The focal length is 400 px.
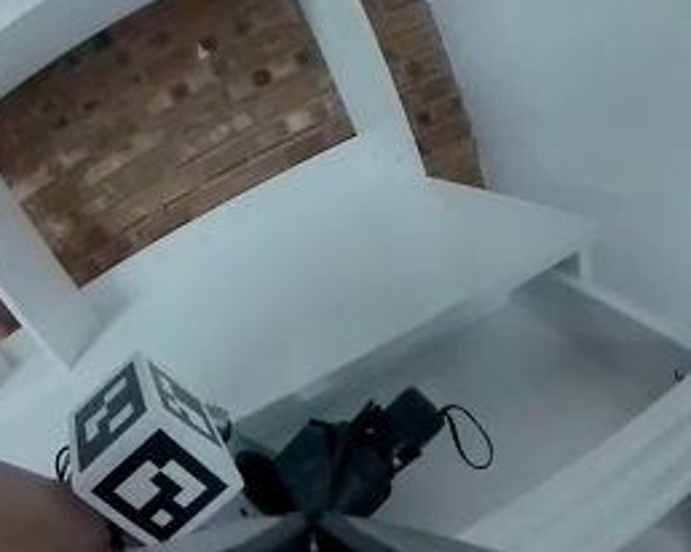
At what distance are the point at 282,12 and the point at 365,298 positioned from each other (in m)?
0.74

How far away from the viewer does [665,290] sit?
0.65 meters

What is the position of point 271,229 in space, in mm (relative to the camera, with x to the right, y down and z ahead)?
(-138, -90, 754)

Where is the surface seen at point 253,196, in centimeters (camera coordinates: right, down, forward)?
(-19.1, -16.8, 83.0)

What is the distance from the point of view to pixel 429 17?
912mm

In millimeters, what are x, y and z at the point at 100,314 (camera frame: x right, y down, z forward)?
(-525, 76, 775)

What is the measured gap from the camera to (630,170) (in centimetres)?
62.4

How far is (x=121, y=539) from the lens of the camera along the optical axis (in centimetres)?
18.5

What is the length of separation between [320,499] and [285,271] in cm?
35.8

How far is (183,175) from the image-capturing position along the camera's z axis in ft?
2.83

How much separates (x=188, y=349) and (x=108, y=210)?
54.3cm

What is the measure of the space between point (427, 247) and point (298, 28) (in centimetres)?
66.6

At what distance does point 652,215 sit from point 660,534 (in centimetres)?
55.9

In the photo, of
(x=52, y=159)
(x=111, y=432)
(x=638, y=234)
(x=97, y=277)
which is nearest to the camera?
(x=111, y=432)

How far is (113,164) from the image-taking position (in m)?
0.80

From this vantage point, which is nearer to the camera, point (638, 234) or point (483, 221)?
point (483, 221)

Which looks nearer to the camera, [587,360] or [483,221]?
[587,360]

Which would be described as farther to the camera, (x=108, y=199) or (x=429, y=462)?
(x=108, y=199)

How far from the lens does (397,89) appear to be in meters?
0.95

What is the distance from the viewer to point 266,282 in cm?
55.6

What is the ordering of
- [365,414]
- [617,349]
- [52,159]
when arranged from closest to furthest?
[365,414] → [617,349] → [52,159]

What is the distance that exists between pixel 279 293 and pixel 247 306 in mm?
47

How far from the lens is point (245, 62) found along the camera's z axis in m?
0.82
